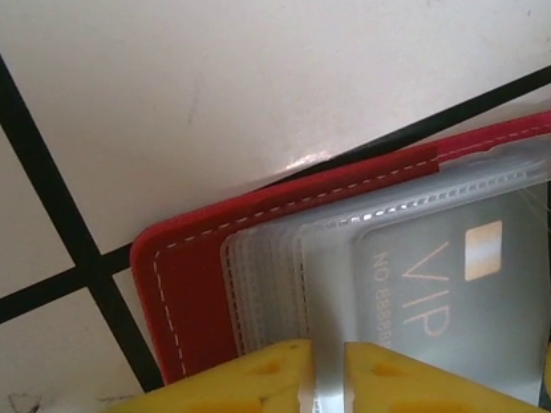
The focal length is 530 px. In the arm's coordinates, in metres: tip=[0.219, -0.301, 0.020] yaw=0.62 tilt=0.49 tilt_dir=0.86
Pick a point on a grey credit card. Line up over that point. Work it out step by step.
Grey credit card: at (452, 280)
Going straight down, the gripper lands at: (325, 363)
Error right in the image ~ 0.025 m
Error up in the image ~ 0.011 m
Image right, in the arm's axes = (cos(yaw), sin(yaw)) = (cos(0.62), sin(0.62)) = (0.814, 0.581)
Image up, in the arm's axes = (-sin(yaw), cos(yaw)) = (-0.581, 0.814)
Move = error right * image right + error up * image up = 0.025 * (0.814, 0.581) + 0.011 * (-0.581, 0.814) = (0.014, 0.023) m
New position = tip + move = (0.219, -0.301) + (0.014, 0.023) = (0.233, -0.278) m
Length of the move = sqrt(0.014**2 + 0.023**2) = 0.027 m
Lined up before the move (within 0.02 m)? 0.027 >= 0.02, so no
